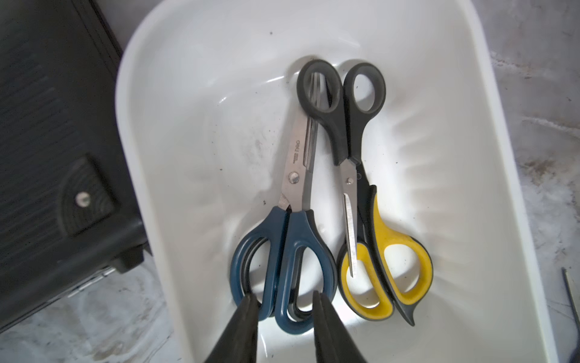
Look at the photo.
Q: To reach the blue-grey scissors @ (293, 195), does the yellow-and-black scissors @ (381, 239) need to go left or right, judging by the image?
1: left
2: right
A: 1: left
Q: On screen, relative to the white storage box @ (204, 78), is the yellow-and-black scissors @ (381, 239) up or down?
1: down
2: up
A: 1: down
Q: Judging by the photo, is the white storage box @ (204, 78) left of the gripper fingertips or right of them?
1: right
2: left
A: 2: left
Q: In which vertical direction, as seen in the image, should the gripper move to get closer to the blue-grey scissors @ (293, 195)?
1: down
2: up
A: 2: up
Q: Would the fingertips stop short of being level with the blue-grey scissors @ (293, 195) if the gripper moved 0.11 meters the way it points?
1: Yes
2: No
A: 2: No
